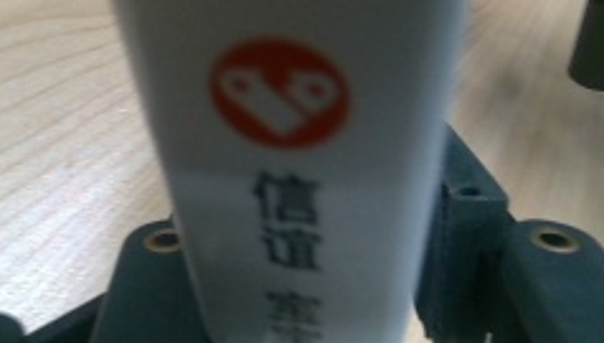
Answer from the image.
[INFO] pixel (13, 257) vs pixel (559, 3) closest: Pixel (13, 257).
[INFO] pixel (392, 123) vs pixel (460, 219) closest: Pixel (392, 123).
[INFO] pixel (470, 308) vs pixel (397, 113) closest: Pixel (397, 113).
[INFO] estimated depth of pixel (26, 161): 14 cm.
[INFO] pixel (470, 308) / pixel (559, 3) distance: 36 cm.
